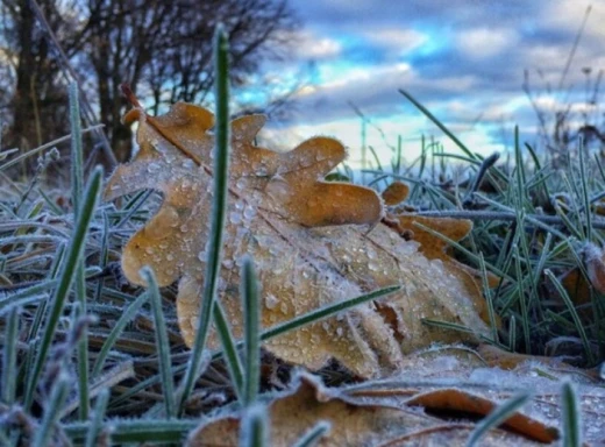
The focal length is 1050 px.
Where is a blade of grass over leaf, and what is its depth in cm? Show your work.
Location: (218, 210)
Edge pixels: (183, 409), (221, 25)
Size in pixels = sqrt((221 - 183)^2 + (409 - 25)^2) = 386 px
Actual size: about 6.8 cm
Depth = focal length * actual size / size in pixels = 1050 * 6.8 / 386 = 18.5 cm
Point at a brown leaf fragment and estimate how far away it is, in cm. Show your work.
Location: (290, 245)
Edge pixels: (126, 164), (475, 339)
Size in pixels = sqrt((475 - 126)^2 + (339 - 164)^2) = 390 px
Actual size: about 10.0 cm
Depth = focal length * actual size / size in pixels = 1050 * 10.0 / 390 = 26.9 cm
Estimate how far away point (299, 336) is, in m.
0.239
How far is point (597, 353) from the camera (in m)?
0.289
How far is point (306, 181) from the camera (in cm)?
27.7
